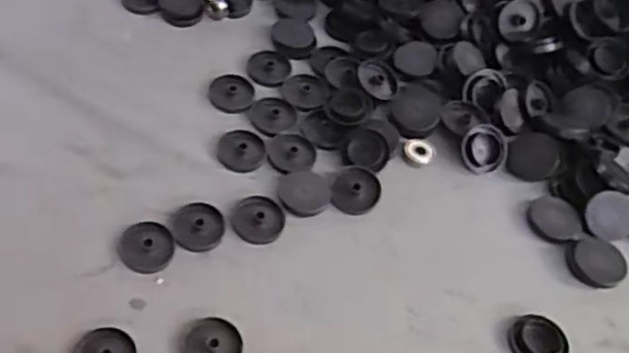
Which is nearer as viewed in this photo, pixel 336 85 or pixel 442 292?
pixel 442 292

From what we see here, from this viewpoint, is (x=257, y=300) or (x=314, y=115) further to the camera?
(x=314, y=115)

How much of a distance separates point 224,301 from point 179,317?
0.027 metres

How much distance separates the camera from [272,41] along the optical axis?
535 millimetres

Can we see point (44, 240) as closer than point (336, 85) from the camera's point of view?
Yes

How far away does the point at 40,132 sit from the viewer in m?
0.449

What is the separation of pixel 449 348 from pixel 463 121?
0.168m

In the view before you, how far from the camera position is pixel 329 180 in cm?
46.4

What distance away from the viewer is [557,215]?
0.477 metres

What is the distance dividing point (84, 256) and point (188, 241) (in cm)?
6.3

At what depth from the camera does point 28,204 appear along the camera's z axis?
42.0 cm

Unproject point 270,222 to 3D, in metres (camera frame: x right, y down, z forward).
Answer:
(-0.028, 0.029, 0.440)

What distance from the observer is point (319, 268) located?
0.429 metres

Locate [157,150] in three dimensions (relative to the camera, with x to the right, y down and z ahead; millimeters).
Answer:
(-104, -17, 457)

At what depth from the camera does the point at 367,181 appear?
465 millimetres

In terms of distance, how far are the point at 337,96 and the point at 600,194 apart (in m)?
0.185

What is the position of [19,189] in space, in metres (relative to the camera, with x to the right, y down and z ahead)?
(-0.185, 0.008, 0.425)

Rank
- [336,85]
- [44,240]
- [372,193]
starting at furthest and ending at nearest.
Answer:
[336,85] > [372,193] > [44,240]

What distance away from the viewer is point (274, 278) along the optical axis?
42.0 cm

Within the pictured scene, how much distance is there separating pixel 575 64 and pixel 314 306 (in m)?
0.292

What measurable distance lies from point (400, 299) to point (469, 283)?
4.6cm

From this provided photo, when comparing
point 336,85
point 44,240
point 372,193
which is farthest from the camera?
point 336,85

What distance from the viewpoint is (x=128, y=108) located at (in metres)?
0.472
